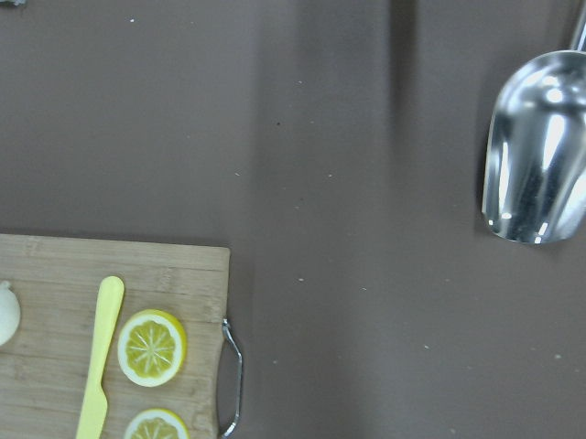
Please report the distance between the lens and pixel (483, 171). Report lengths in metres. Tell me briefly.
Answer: The range from the camera to pixel (483, 171) is 0.359 m.
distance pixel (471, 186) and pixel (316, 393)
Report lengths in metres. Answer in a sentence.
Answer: In the real scene, pixel (471, 186) and pixel (316, 393) are separated by 0.221 m, point to point.
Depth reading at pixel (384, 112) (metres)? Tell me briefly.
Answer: The camera's distance to pixel (384, 112) comes out to 0.375 m.
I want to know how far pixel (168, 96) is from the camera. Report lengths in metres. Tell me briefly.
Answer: In camera coordinates, pixel (168, 96) has a depth of 0.405 m.
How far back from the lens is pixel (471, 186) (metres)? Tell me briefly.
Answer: The camera sees pixel (471, 186) at a depth of 0.360 m.
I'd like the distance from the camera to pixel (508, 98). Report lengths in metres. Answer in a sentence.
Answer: In this image, the depth of pixel (508, 98) is roughly 0.325 m.
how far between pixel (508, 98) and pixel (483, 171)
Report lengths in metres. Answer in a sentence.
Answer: The direct distance between pixel (508, 98) and pixel (483, 171) works out to 0.063 m.
